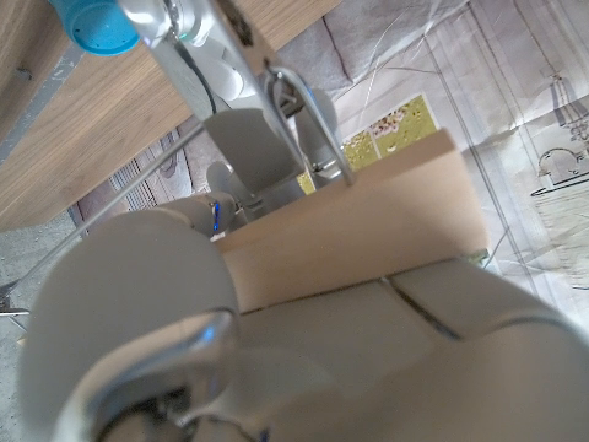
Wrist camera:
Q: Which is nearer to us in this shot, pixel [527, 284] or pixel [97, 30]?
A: Going with pixel [97, 30].
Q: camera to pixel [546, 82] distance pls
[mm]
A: The camera is 346 mm from pixel [546, 82].
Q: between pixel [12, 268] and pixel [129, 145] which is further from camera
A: Pixel [12, 268], I'd say.
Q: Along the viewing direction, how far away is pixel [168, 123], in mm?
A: Depth: 516 mm.
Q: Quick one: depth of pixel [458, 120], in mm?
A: Estimated at 378 mm.
